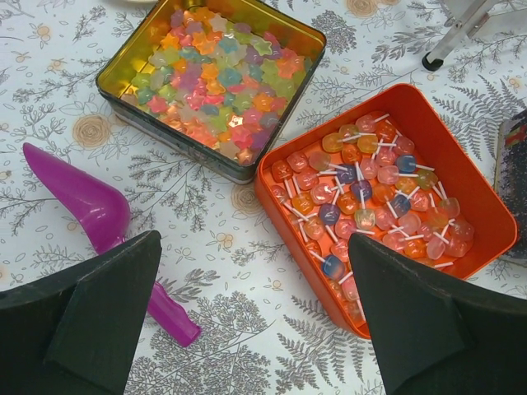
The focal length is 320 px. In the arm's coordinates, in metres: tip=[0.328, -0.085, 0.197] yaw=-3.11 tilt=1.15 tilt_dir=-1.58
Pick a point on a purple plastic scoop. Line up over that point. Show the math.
Purple plastic scoop: at (100, 207)
Going straight down, the gripper lands at: (239, 266)
Offset right in the picture ≈ -0.123 m
Offset up in the picture ≈ 0.044 m
Picture right, in the arm's axes = (cos(yaw), sin(yaw)) = (cos(-3.11), sin(-3.11)) = (-1.000, -0.032)
Picture up, in the arm's axes = (-sin(yaw), cos(yaw)) = (0.032, -1.000)
Move = offset right · picture right + offset up · picture up = -0.123 · (-1.000, -0.032) + 0.044 · (0.032, -1.000) = (0.124, -0.040) m
Goal = tip + move = (0.328, -0.085) + (0.124, -0.040) = (0.452, -0.125) m
Length of the move = √(0.124² + (-0.040)²) = 0.130 m
Lined up already (within 0.02 m)? 0.130 ≥ 0.02, so no
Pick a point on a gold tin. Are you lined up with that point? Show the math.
Gold tin: at (293, 34)
Going straight down, the gripper lands at: (239, 266)
Offset right in the picture ≈ 0.051 m
Offset up in the picture ≈ 0.244 m
Picture right, in the arm's axes = (cos(yaw), sin(yaw)) = (cos(-3.11), sin(-3.11)) = (-1.000, -0.032)
Picture up, in the arm's axes = (-sin(yaw), cos(yaw)) = (0.032, -1.000)
Move = offset right · picture right + offset up · picture up = 0.051 · (-1.000, -0.032) + 0.244 · (0.032, -1.000) = (-0.043, -0.246) m
Goal = tip + move = (0.328, -0.085) + (-0.043, -0.246) = (0.285, -0.331) m
Length of the move = √((-0.043)² + (-0.246)²) = 0.250 m
Lined up (within 0.02 m)? 0.250 ≥ 0.02, so no
